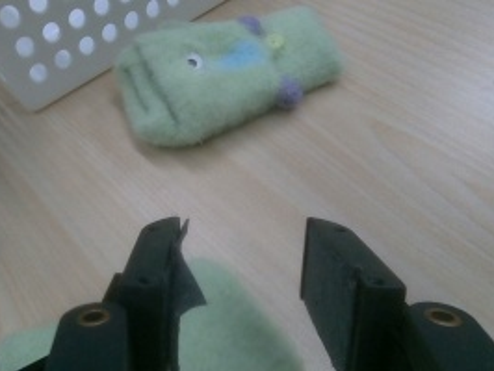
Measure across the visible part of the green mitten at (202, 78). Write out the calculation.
Real size ≈ 11.4 cm
Edges: (125, 101), (334, 41)
Size in the image = sqrt((334 - 125)^2 + (101 - 41)^2) = 217 px
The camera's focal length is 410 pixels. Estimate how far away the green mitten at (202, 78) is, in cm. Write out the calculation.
Distance = focal length * real size / size in the image = 410 * 11.4 / 217 = 21.5 cm
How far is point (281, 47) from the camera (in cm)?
21.2
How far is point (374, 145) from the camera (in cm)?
19.4
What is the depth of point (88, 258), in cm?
17.5
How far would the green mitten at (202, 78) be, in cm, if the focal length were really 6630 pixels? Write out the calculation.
Distance = focal length * real size / size in the image = 6630 * 11.4 / 217 = 348.3 cm
